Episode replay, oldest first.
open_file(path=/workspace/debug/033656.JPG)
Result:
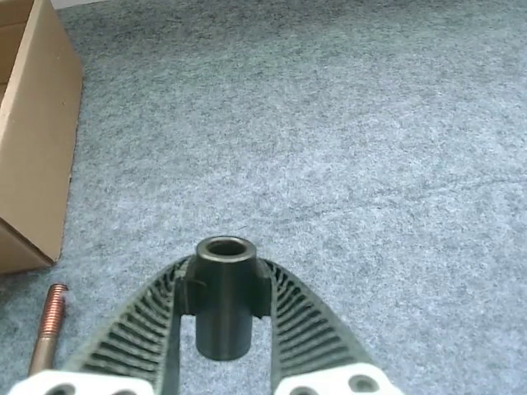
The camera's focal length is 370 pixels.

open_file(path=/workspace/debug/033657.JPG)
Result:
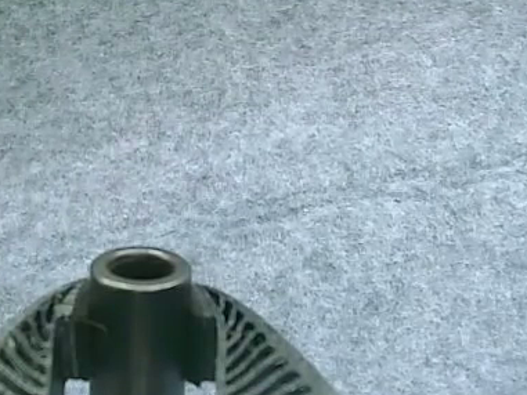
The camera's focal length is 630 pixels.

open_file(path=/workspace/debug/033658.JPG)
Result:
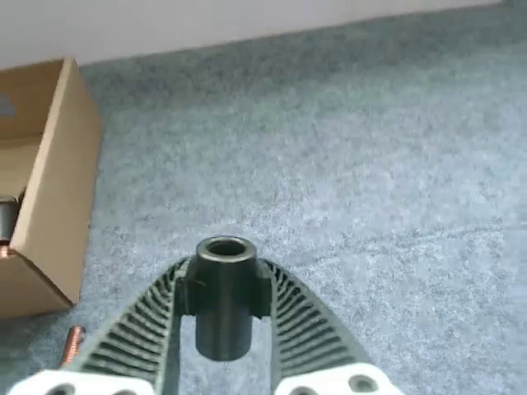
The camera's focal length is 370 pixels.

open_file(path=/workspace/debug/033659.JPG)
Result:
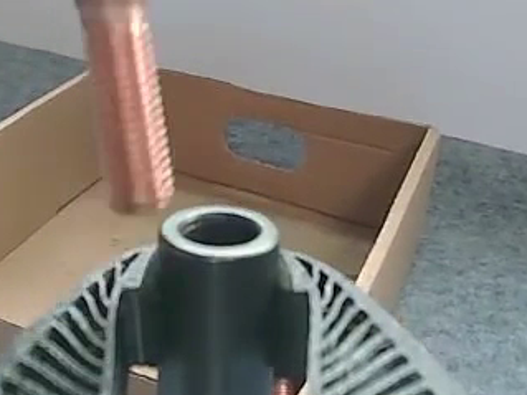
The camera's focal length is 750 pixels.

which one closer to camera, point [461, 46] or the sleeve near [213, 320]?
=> the sleeve near [213, 320]
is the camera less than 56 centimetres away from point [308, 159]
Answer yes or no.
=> yes
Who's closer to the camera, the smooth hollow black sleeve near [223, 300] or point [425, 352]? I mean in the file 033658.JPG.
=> the smooth hollow black sleeve near [223, 300]
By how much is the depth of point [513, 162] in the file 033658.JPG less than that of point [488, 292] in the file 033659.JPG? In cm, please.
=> 7.5 centimetres
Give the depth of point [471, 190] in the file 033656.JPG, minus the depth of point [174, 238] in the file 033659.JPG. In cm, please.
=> 11.2 centimetres
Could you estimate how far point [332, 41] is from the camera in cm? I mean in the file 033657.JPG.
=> 27.5 centimetres
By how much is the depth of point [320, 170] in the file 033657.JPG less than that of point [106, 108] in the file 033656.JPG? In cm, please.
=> 5.2 centimetres
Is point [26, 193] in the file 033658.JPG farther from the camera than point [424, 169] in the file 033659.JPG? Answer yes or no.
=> no
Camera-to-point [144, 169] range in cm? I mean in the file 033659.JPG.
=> 9.4 centimetres
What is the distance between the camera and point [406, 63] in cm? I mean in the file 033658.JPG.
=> 37.9 centimetres
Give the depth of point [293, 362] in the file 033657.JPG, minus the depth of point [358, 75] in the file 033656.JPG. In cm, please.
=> -19.3 centimetres
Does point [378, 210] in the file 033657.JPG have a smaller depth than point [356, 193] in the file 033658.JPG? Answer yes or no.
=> yes
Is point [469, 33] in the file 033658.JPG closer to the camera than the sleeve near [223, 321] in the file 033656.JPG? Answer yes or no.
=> no
